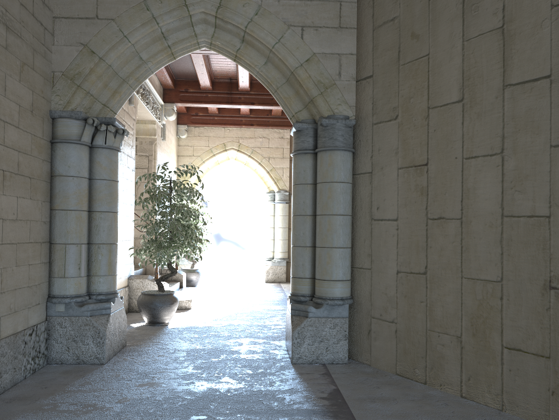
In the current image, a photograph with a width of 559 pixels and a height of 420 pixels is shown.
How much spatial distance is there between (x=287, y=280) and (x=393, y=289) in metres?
6.37

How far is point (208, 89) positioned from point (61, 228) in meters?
4.76

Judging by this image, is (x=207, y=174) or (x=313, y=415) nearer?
(x=313, y=415)

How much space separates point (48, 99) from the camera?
3284mm

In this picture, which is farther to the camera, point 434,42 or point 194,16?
point 194,16

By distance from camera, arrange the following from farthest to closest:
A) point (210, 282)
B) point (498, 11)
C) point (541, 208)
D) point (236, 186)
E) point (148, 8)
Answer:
point (236, 186) > point (210, 282) > point (148, 8) > point (498, 11) > point (541, 208)

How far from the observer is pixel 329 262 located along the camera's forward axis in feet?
11.2

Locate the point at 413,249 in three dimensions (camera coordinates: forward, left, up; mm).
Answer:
(3071, -851, -108)

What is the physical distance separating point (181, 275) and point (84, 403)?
459cm

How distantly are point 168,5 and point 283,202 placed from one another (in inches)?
235

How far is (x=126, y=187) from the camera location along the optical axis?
5.42 m

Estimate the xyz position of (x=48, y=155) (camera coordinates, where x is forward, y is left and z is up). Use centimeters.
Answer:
(331, 158, 53)

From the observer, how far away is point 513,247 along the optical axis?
2496 mm

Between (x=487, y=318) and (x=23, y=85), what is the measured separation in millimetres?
3013

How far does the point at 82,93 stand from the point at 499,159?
271 cm

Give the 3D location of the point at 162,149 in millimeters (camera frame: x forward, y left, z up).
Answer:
(7599, 1832, 1311)

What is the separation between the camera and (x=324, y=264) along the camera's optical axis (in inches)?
136

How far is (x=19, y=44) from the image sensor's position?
9.40 feet

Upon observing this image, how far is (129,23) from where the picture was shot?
3.37m

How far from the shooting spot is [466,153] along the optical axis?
275cm

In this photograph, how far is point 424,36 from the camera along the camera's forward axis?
9.91 feet

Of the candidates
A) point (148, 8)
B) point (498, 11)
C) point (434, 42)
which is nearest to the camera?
point (498, 11)

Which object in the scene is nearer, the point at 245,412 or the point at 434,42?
the point at 245,412
